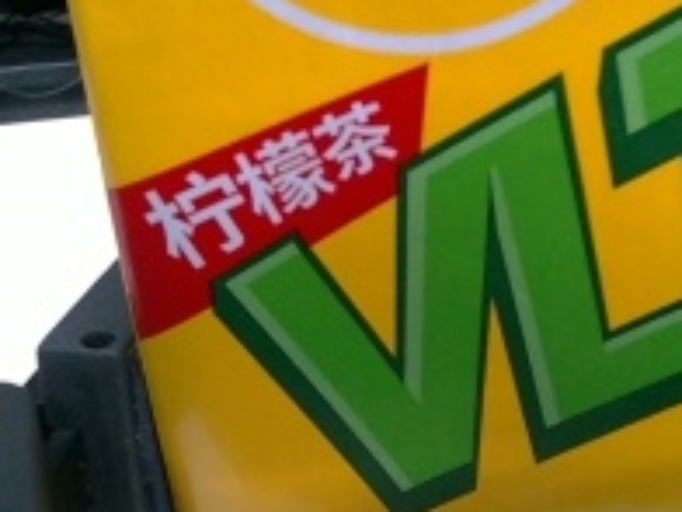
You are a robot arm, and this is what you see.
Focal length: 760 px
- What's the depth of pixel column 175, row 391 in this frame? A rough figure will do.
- About 6 centimetres
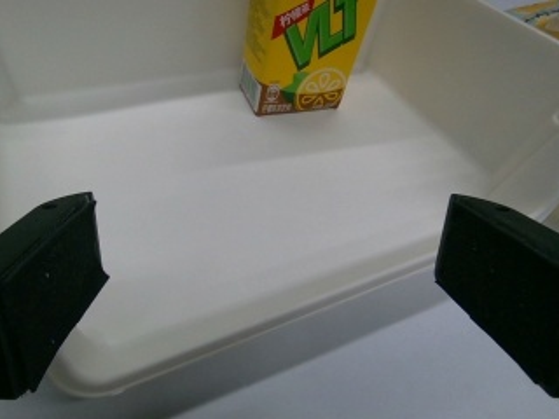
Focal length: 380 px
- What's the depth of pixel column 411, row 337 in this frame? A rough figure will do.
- About 17 centimetres
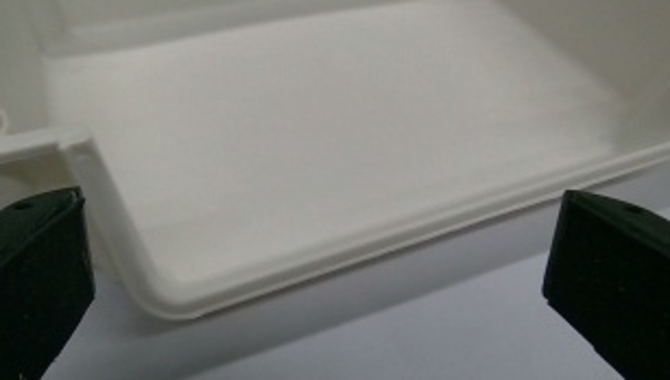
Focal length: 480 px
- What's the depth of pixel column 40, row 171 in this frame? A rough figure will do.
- About 10 centimetres
